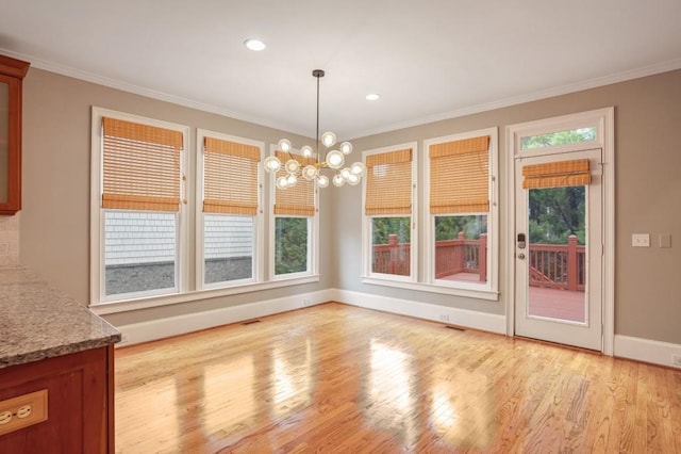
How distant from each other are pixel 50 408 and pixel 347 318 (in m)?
4.37

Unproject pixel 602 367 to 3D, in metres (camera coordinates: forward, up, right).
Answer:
(3.41, -1.34, 2.51)

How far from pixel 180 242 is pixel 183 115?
1.57 meters

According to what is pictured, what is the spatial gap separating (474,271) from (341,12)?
3.51 metres

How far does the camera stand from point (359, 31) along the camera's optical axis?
113 inches

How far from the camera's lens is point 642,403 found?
8.87 ft

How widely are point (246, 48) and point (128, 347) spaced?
130 inches

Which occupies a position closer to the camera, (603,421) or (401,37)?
(603,421)

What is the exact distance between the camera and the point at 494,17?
268cm

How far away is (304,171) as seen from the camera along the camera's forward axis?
3.21m

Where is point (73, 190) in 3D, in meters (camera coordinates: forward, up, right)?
(3.63, 0.37, -2.71)

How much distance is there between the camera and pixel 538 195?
4195mm

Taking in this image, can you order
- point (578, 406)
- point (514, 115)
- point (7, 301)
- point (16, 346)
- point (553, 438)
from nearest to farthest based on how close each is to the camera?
point (16, 346) < point (7, 301) < point (553, 438) < point (578, 406) < point (514, 115)

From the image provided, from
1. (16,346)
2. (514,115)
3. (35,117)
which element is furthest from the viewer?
(514,115)

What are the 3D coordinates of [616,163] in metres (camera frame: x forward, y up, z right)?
(3.70, 0.66, 2.86)

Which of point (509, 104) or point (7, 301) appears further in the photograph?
point (509, 104)

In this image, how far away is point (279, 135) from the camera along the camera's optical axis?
18.0 ft

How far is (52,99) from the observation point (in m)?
3.48

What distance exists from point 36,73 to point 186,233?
2.11 m

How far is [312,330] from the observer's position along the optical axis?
14.9 feet

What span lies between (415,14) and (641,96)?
2.63 metres

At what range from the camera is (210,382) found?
3.02 m

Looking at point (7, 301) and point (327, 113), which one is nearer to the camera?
point (7, 301)
